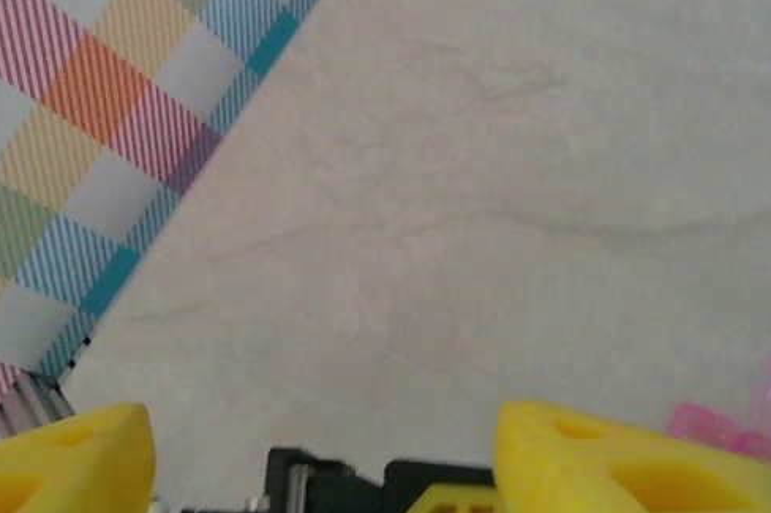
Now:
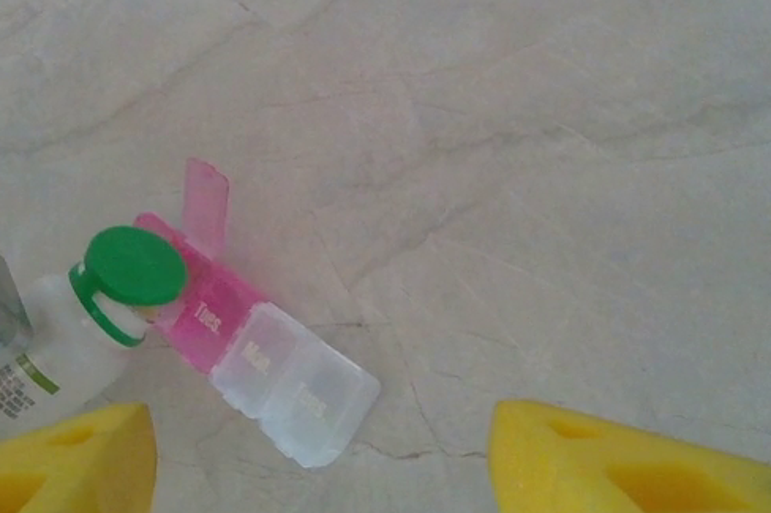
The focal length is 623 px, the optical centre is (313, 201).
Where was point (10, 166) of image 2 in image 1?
[525, 237]
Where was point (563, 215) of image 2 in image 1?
out of view
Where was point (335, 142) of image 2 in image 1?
out of view
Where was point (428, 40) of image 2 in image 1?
out of view
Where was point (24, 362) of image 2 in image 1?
out of view
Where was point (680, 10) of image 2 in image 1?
out of view
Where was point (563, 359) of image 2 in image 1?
out of view
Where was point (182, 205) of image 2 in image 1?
[762, 369]
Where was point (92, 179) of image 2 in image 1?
[635, 291]
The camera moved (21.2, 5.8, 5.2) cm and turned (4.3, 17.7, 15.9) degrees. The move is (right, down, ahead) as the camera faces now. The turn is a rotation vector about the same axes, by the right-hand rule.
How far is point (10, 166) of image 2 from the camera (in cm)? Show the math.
Same point in image 1: (525, 237)
Lens distortion: small
With the camera's turn undone = (525, 237) rotated by (-4.3, -17.7, -15.9) degrees = (335, 250)
Disparity in x = 335 − 10 = 325 px
Pixels from centre = 335 − 313 = 22 px
Depth = (focal length × move right − pixels from centre × move ahead) / disparity = (623 × 21.2 − 22 × 5.2) / 325 = (13207.6 − 114.4) / 325 = 13093.2 / 325 = 40.3 cm
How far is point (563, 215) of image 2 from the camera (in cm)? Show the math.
Same point in image 1: out of view, so can't triangulate
Depth by eye ≈ 23.3 cm
